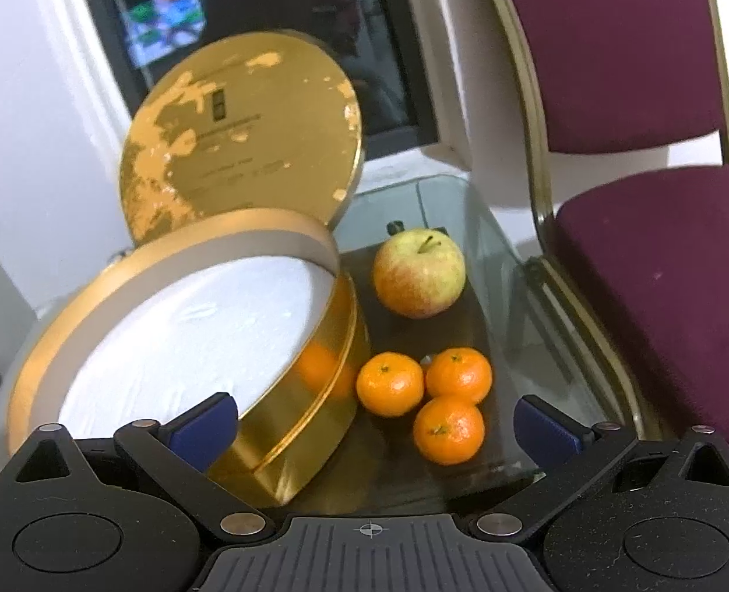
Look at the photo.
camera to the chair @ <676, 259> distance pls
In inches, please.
13.3

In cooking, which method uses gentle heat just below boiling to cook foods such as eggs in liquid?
Poaching

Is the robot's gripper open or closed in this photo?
The gripper is open, with its two fingers spread wide apart.

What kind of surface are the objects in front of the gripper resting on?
A glass tabletop

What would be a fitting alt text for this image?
A gripper faces an apple, three small oranges and an open round gold box on a glass table beside a maroon chair.

